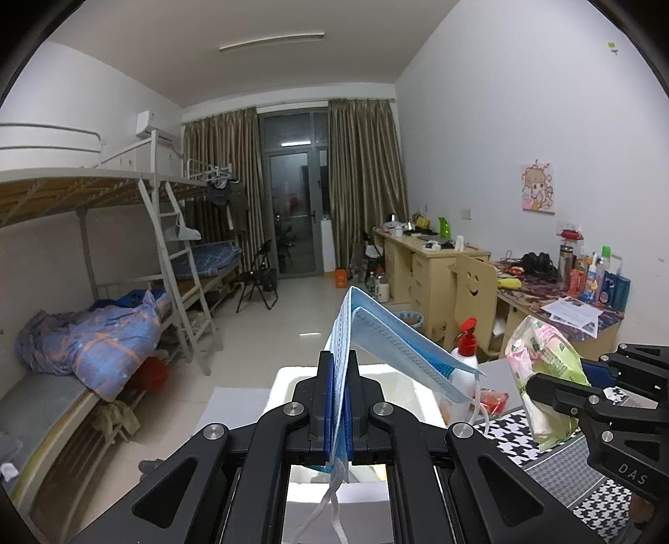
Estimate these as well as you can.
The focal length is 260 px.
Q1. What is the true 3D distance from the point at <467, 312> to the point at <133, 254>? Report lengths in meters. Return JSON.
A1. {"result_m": 3.15}

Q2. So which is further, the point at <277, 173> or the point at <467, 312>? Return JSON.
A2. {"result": "point at <277, 173>"}

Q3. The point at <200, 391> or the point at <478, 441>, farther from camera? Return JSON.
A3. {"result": "point at <200, 391>"}

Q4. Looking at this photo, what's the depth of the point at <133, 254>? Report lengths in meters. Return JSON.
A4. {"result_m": 2.19}

